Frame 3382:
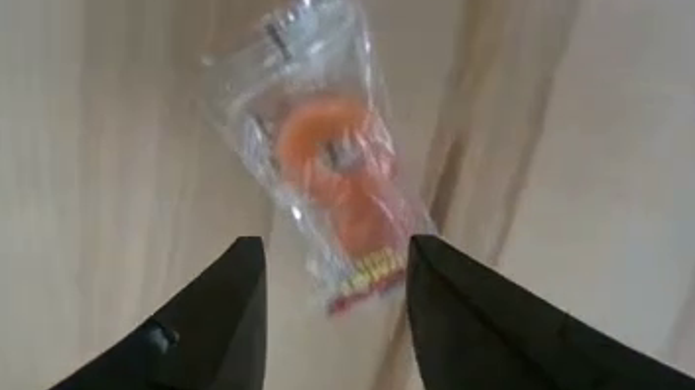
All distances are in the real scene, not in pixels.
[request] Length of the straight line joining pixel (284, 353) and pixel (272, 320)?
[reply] 1.1 cm
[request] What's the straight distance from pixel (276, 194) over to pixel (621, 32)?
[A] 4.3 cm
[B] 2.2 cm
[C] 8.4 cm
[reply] [C]
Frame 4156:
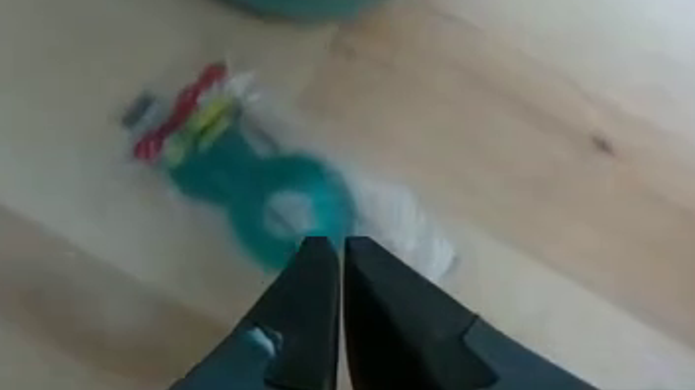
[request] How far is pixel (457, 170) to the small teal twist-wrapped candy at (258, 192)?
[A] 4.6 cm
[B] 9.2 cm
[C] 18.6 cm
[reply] [A]
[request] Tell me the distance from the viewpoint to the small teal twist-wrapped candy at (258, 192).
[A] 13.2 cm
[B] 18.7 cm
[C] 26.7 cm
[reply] [A]
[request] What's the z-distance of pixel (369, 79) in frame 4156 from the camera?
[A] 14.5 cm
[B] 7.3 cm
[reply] [A]
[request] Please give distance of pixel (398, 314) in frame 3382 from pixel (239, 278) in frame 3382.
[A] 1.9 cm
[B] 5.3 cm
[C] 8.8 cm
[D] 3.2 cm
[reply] [C]
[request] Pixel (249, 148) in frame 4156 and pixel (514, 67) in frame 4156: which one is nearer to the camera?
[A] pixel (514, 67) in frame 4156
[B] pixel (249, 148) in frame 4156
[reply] [B]
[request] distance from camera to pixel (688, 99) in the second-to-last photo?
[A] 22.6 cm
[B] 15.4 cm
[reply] [B]
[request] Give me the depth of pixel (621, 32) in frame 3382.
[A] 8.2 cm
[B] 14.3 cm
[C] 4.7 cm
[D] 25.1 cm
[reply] [B]
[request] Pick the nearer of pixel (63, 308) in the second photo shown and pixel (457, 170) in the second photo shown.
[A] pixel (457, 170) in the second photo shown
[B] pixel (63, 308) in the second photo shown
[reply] [B]
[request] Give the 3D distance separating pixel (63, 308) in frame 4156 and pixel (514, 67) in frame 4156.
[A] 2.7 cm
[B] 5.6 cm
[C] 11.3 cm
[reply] [C]
